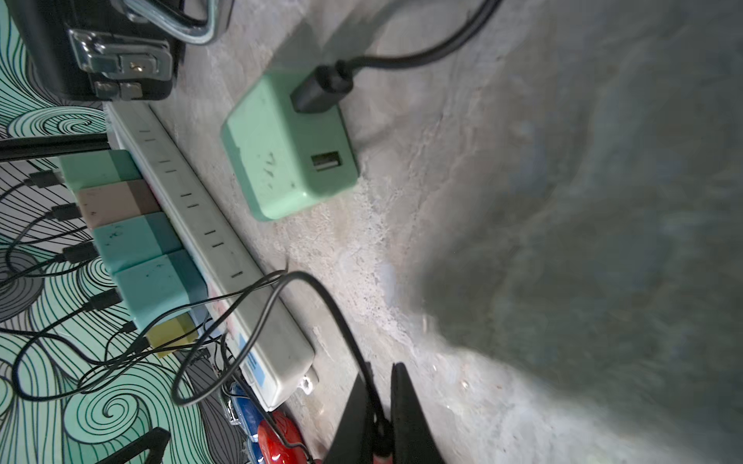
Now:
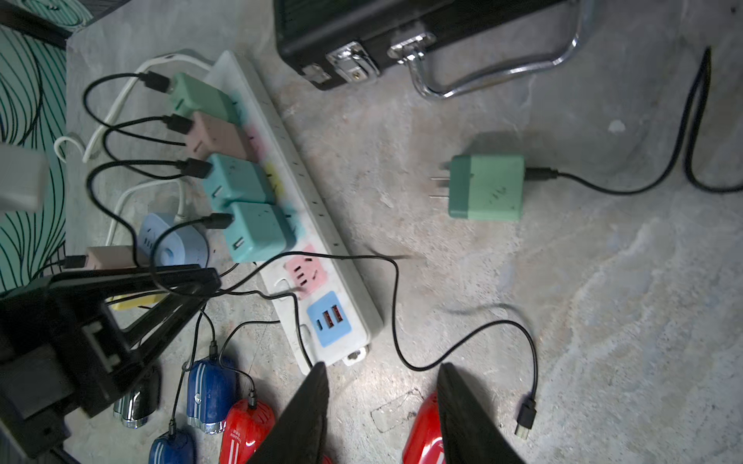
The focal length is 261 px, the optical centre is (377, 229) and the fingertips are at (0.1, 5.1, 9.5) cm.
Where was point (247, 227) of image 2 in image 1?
[126, 297]
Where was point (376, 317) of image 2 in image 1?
[298, 348]
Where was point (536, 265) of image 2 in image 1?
[415, 255]
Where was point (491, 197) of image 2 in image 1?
[267, 177]
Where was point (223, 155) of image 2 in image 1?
[104, 225]
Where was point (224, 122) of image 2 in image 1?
[114, 185]
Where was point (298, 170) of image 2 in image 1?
[190, 201]
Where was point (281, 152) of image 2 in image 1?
[165, 191]
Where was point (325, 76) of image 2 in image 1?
[132, 85]
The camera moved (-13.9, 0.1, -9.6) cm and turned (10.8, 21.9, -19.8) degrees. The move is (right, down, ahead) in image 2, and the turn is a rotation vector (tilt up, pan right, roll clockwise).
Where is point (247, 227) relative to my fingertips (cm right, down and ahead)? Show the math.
In image 1: (126, 297)
Lens distortion: small
Without the rotation = (126, 297) rotated by (-10.8, -21.9, 19.8) degrees = (-269, 232)
Shift in x = -269 - 247 = -516 px
Pixels from centre = -269 - 377 = -646 px
Depth = (focal length · move right - pixels from centre · move ahead) / shift = (261 · (-13.9) - (-646) · (-9.6)) / (-516) = (-3627.9 - 6201.6) / (-516) = -9829.5 / (-516) = 19.0 cm
Right of the camera = (x - centre x) · depth / focal length = (247 - 377) · 19.0 / 261 = -9.5 cm
Down from the camera = (y - centre y) · depth / focal length = (227 - 229) · 19.0 / 261 = -0.1 cm
Offset = (right, down, depth) - fingertips = (-9.5, -0.1, 19.0) - (0.1, 5.1, 9.5) = (-9.6, -5.2, 9.5) cm
Between the fingers? no
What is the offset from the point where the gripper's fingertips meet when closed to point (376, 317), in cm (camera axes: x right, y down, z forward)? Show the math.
In image 1: (298, 348)
Lens distortion: small
Without the rotation = (298, 348) rotated by (-10.8, -21.9, 19.8) degrees = (82, 388)
Shift in x = 82 - 376 = -294 px
Pixels from centre = 82 - 377 = -295 px
Depth = (focal length · move right - pixels from centre · move ahead) / shift = (261 · (-13.9) - (-295) · (-9.6)) / (-294) = (-3627.9 - 2832) / (-294) = -6459.9 / (-294) = 22.0 cm
Right of the camera ≈ -0.1 cm
Down from the camera ≈ 6.9 cm
Offset = (right, down, depth) - fingertips = (-0.1, 6.9, 22.0) - (0.1, 5.1, 9.5) = (-0.2, 1.8, 12.5) cm
Between the fingers? no
